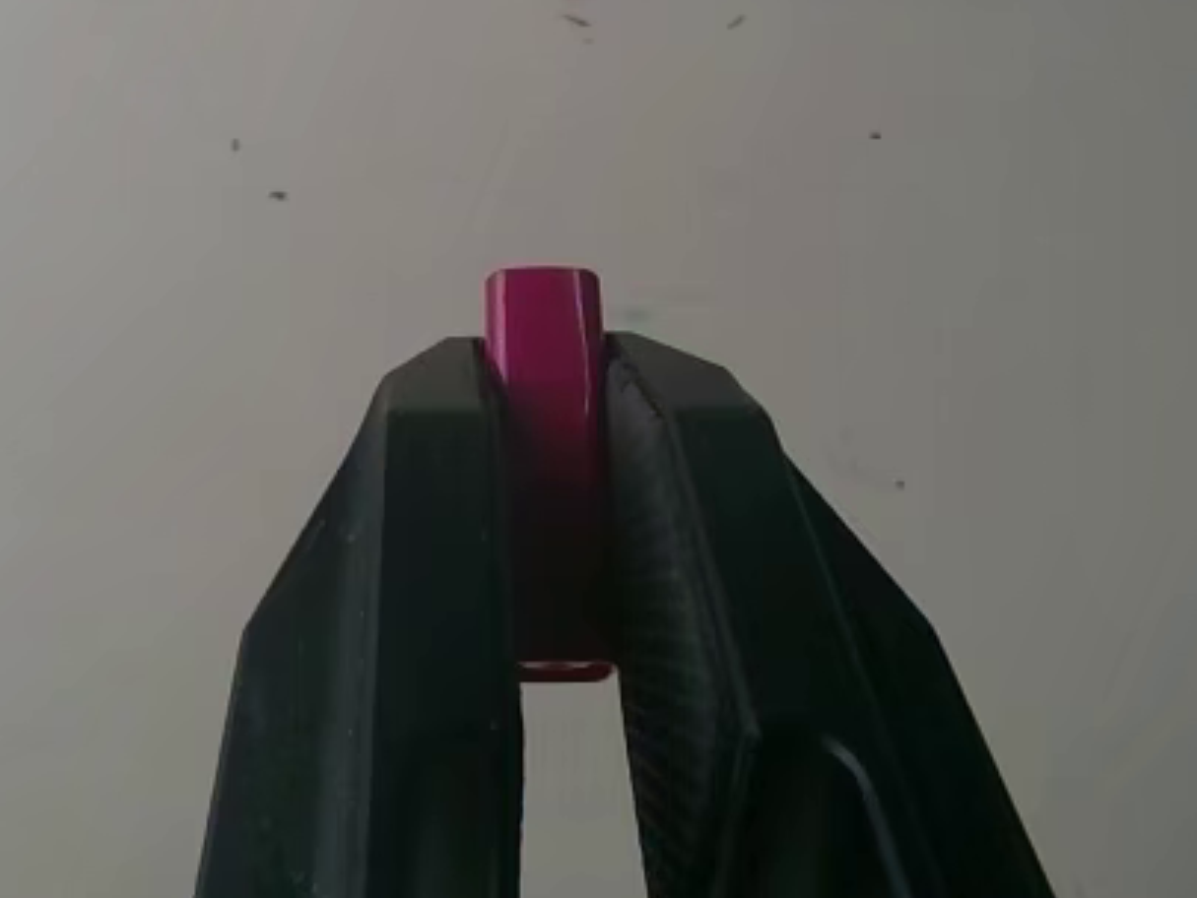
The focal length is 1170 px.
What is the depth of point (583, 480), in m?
0.088
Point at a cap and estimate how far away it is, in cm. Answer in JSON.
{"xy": [548, 350], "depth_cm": 9.4}
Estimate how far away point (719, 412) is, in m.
0.078
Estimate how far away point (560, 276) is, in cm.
9.8
